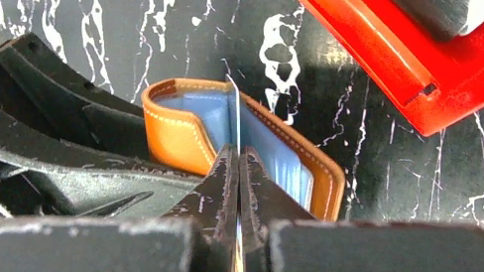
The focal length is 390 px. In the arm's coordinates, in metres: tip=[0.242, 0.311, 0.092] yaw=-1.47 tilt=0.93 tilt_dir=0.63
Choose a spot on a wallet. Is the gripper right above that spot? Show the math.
Wallet: at (193, 117)
Going straight down, the gripper lands at: (322, 130)
Error right in the picture ≈ -0.017 m
Error up in the picture ≈ 0.016 m
Picture right, in the arm's axes = (cos(yaw), sin(yaw)) = (cos(-1.47), sin(-1.47)) = (0.101, -0.995)
Picture up, in the arm's axes = (-sin(yaw), cos(yaw)) = (0.995, 0.101)
Move = error right * picture right + error up * picture up = -0.017 * (0.101, -0.995) + 0.016 * (0.995, 0.101) = (0.014, 0.019) m
New position = tip + move = (0.242, 0.311) + (0.014, 0.019) = (0.256, 0.330) m
Length of the move = sqrt(0.014^2 + 0.019^2) = 0.024 m
Lined up (within 0.02 m)? 0.024 >= 0.02, so no
